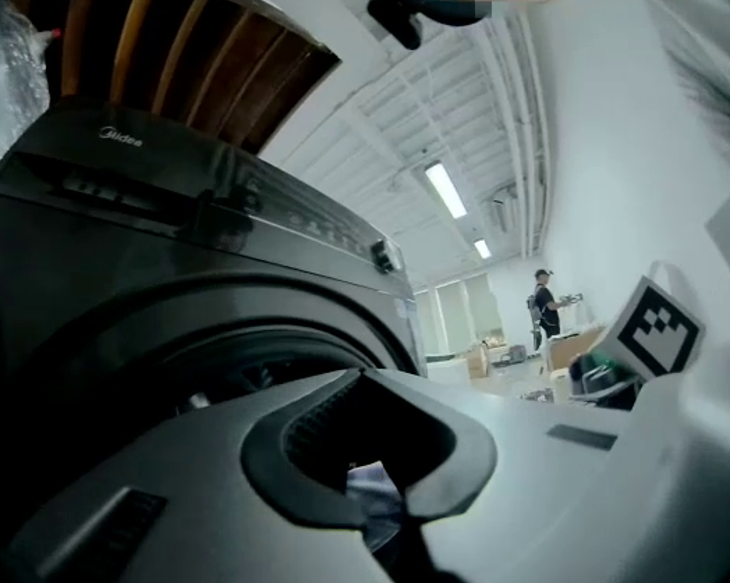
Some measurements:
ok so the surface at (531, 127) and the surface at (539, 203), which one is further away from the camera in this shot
surface at (539, 203)
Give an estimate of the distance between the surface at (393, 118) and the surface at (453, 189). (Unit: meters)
1.05
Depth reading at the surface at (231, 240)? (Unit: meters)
0.15
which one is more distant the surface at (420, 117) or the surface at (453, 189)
surface at (453, 189)
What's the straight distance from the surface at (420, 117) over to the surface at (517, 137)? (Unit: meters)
1.01
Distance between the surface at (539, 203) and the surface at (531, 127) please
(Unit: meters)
1.87
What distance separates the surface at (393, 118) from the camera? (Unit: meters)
1.62
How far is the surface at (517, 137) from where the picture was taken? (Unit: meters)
1.51
